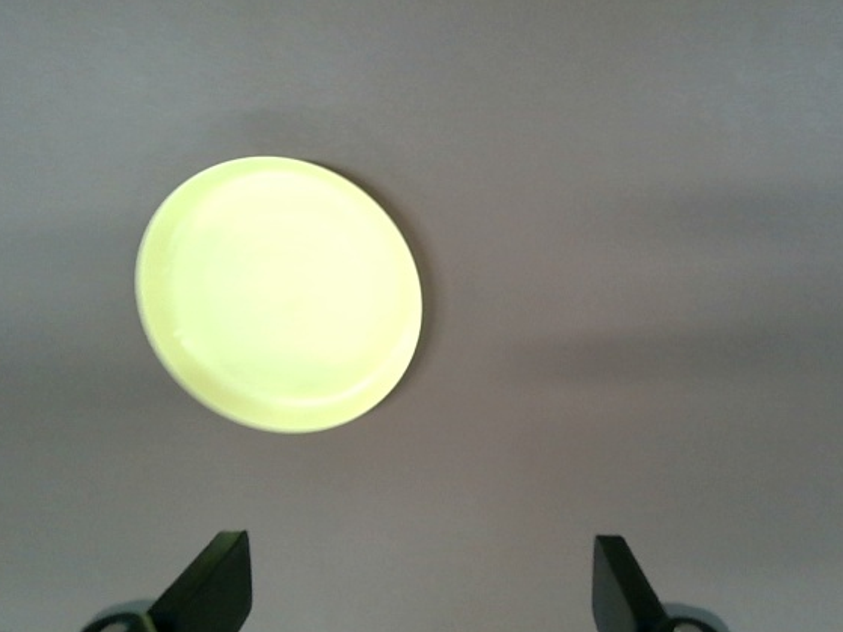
Prompt: To pick up the yellow plate, how wide is it across?
Response: 188 millimeters

Prompt: Let me know the depth of the yellow plate.
Response: 398 millimeters

